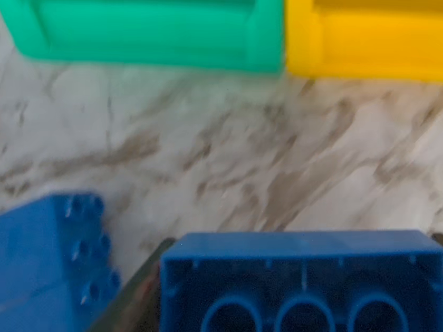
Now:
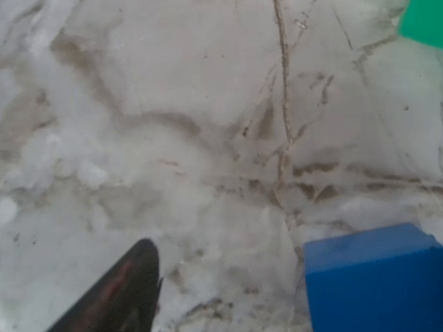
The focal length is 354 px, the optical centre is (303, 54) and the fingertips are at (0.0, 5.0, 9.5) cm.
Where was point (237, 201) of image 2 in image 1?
out of view
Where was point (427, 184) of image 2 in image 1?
[98, 160]
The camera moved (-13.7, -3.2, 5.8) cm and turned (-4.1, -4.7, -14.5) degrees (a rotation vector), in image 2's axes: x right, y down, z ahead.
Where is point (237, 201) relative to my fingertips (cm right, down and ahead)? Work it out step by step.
In image 1: out of view, so can't triangulate
Depth by eye ≈ 12.5 cm
Right of the camera ≈ -2.3 cm
Down from the camera ≈ 4.9 cm
From the fingertips = (right, down, depth) - fingertips = (-2.3, 4.9, 12.5) - (0.0, 5.0, 9.5) = (-2.3, -0.1, 3.0) cm
Is that point where the fingertips would close? no
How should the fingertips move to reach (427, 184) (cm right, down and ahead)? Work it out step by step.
In image 1: (98, 160)
Lens distortion: small
Corrected for the turn = (98, 160) rotated by (4.1, 4.7, 14.5) degrees = (122, 82)
Shift in x = 122 - 427 = -305 px
Pixels from centre = 122 - 303 = -181 px
Depth = (focal length · move right - pixels from centre · move ahead) / shift = (354 · (-13.7) - (-181) · 5.8) / (-305) = (-4849.8 - (-1049.8)) / (-305) = -3800 / (-305) = 12.5 cm
Right of the camera ≈ 4.4 cm
Down from the camera ≈ 4.3 cm
From the fingertips = (right, down, depth) - fingertips = (4.4, 4.3, 12.5) - (0.0, 5.0, 9.5) = (4.4, -0.7, 3.0) cm
Is that point where the fingertips would close? no
